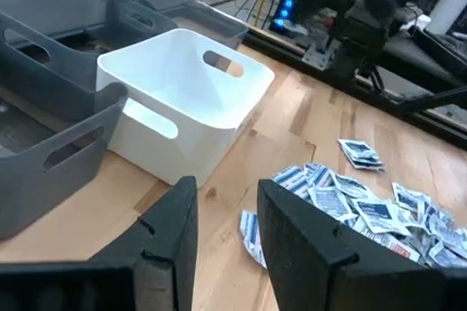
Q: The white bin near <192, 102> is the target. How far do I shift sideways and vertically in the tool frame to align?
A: 2.1 centimeters left, 7.5 centimeters down
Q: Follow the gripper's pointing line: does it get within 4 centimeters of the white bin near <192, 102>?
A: no
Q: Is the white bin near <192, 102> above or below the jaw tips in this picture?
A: above
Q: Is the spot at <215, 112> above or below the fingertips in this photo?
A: above
